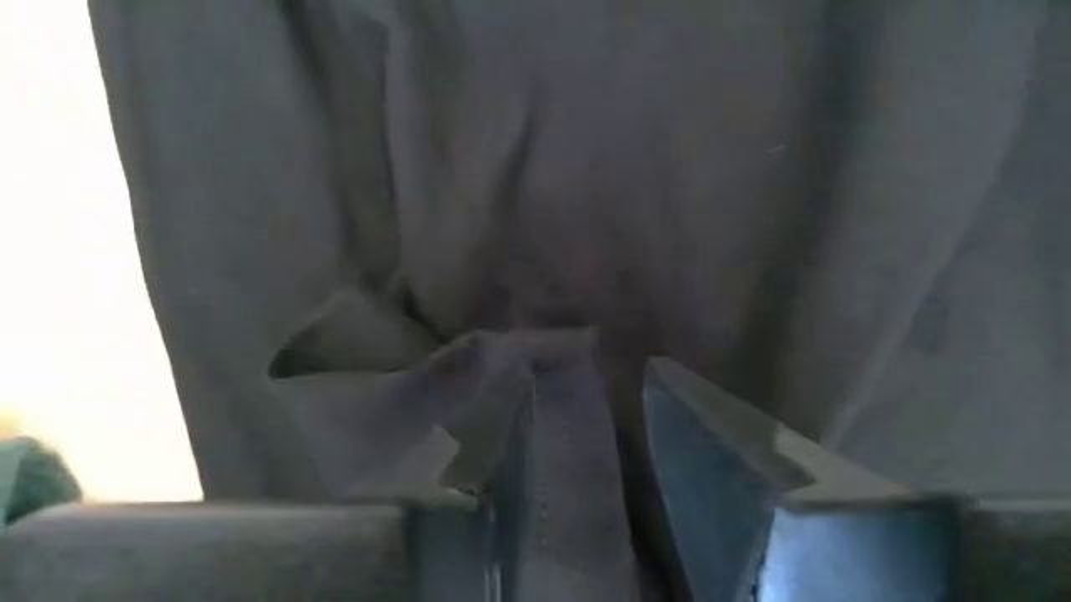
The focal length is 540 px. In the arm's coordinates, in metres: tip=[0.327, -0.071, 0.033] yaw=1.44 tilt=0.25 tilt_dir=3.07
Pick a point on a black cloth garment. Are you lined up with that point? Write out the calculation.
Black cloth garment: at (738, 186)
Spot straight below the gripper: (579, 363)
Error right in the image ≈ 0.038 m
Error up in the image ≈ 0.044 m
Image right, in the arm's axes = (cos(yaw), sin(yaw)) = (cos(1.44), sin(1.44)) = (0.130, 0.991)
Image up, in the arm's axes = (-sin(yaw), cos(yaw)) = (-0.991, 0.130)
Move = error right × image right + error up × image up = 0.038 × (0.130, 0.991) + 0.044 × (-0.991, 0.130) = (-0.039, 0.043) m
Target = tip + move = (0.327, -0.071) + (-0.039, 0.043) = (0.288, -0.028) m
Distance to move = √((-0.039)² + 0.043²) = 0.058 m
Lined up (within 0.02 m)? 0.058 ≥ 0.02, so no
